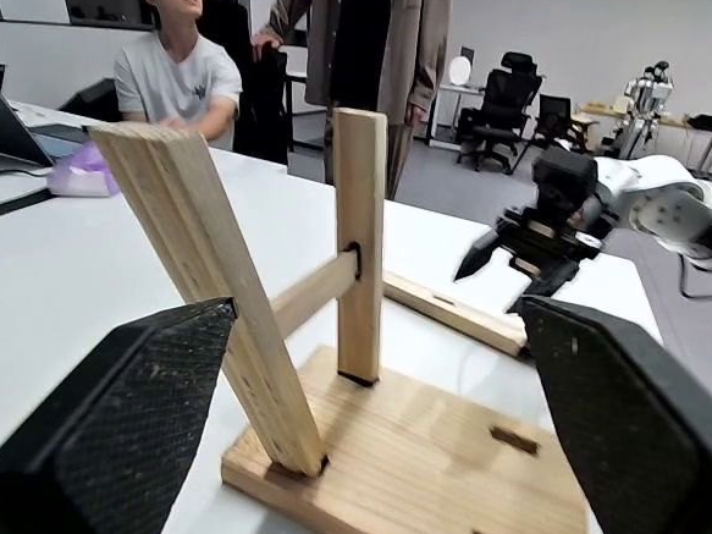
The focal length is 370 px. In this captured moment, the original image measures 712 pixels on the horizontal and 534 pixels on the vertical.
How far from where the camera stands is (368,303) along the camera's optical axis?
11.01 inches

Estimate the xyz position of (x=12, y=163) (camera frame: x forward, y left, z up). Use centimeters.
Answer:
(71.7, 64.8, 19.5)

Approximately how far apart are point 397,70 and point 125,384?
117.9 cm

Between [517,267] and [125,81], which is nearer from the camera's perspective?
[517,267]

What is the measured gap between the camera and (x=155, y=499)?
63mm

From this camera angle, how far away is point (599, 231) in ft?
1.020

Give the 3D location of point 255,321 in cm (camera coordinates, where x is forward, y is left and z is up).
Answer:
(15.7, 4.2, -2.3)

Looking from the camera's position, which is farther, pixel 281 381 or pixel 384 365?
pixel 384 365

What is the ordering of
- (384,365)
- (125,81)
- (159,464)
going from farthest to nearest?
(125,81) > (384,365) > (159,464)

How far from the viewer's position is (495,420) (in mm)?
287

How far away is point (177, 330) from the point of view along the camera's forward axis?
0.235 feet

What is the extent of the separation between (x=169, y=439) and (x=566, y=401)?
0.078 meters

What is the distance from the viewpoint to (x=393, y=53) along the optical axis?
106.3cm

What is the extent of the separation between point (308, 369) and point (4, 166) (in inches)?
30.40

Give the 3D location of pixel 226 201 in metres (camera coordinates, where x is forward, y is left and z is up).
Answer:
(0.137, 0.047, 0.024)

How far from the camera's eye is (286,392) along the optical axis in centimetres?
18.7

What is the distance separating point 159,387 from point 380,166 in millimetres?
203

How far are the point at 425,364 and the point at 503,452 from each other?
0.389 feet

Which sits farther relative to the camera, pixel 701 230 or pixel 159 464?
pixel 701 230

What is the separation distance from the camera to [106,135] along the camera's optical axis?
12.5 centimetres

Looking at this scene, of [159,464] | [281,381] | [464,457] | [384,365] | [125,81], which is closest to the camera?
[159,464]

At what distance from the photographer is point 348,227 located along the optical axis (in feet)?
0.861

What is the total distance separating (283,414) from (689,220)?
0.376m
